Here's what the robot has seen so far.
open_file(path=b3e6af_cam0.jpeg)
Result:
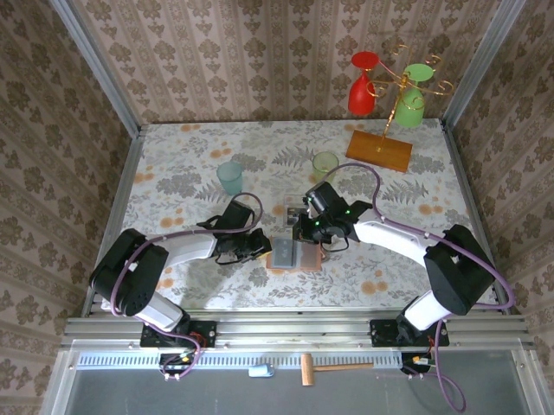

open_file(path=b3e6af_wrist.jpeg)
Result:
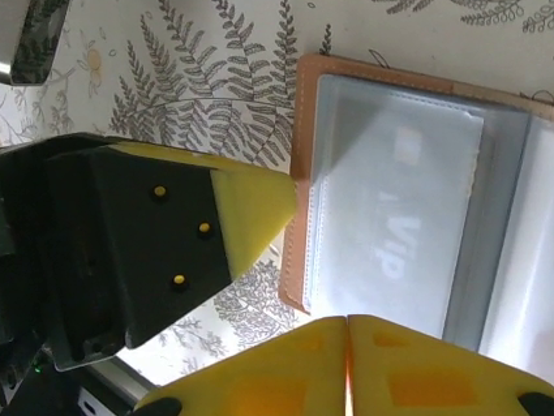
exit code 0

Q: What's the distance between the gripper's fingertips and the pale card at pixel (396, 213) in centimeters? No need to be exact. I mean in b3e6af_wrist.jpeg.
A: 7 centimetres.
